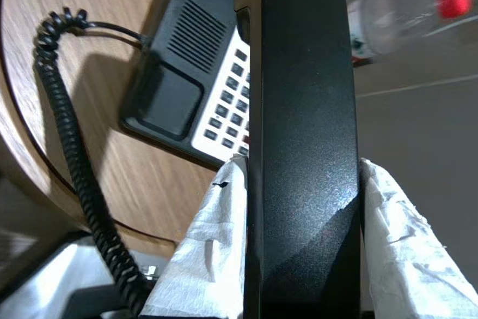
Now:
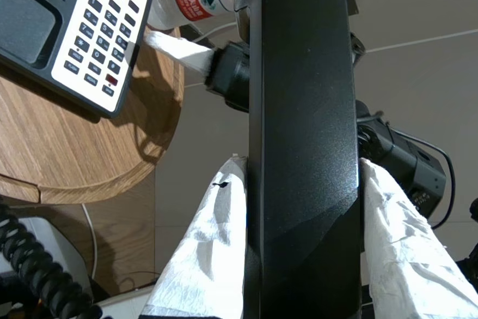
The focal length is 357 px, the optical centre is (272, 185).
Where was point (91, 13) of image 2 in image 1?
[233, 79]
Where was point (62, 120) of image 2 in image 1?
[202, 178]
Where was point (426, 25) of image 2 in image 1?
out of view
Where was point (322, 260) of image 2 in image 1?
moved
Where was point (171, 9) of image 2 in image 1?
hidden
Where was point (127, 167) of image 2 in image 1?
hidden
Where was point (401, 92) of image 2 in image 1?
out of view
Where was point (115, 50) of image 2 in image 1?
hidden
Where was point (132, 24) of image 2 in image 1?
hidden
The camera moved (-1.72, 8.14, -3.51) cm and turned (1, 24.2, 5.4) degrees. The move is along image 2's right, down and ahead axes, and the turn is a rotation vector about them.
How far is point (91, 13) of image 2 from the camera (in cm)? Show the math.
In image 1: (233, 79)
Lens distortion: small
Without the rotation = (233, 79) rotated by (-1, -24.2, -5.4) degrees = (51, 82)
Disparity in y = 82 − 13 = 69 px
Pixels from centre = 82 − 185 = -103 px
Depth = (focal length × move down − pixels from centre × move ahead) / disparity = (357 × 8.14 − (-103) × (-3.51)) / 69 = (2905.98 − 361.53) / 69 = 2544.45 / 69 = 36.9 cm
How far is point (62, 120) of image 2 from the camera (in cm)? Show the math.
In image 1: (202, 178)
Lens distortion: small
Without the rotation = (202, 178) rotated by (-1, -24.2, -5.4) degrees = (19, 200)
Disparity in y = 200 − 120 = 80 px
Pixels from centre = 200 − 185 = 15 px
Depth = (focal length × move down − pixels from centre × move ahead) / disparity = (357 × 8.14 − 15 × (-3.51)) / 80 = (2905.98 − (-52.65)) / 80 = 2958.63 / 80 = 37.0 cm
